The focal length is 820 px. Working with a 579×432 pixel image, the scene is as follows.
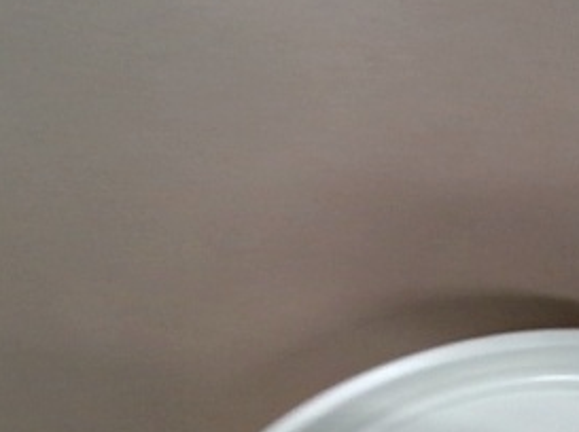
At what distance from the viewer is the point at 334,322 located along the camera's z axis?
190 mm

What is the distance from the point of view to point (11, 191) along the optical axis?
0.204 metres

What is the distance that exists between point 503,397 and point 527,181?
0.047 m

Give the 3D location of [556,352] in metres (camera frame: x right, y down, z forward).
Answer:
(0.053, 0.027, 0.157)

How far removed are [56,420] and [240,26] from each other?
106 mm

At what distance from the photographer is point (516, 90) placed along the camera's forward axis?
0.561ft

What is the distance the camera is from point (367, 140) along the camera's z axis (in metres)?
0.181

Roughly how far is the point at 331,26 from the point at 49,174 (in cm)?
7.3

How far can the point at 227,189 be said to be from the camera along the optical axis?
0.191m

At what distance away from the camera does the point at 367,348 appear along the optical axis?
18.9cm

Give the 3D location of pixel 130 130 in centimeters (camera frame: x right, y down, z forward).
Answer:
(-3.4, -1.8, 19.4)

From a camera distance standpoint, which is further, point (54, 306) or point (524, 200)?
point (54, 306)

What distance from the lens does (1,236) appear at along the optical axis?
8.14 inches

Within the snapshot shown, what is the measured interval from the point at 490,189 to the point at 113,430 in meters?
0.110

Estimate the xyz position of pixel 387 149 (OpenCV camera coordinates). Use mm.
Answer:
(21, -14, 180)

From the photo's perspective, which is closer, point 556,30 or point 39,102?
point 556,30

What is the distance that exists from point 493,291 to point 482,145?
0.032m

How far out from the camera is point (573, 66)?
6.59 inches

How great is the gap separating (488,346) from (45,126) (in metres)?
0.111

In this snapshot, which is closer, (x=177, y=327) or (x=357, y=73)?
(x=357, y=73)

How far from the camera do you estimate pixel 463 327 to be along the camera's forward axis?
182 millimetres
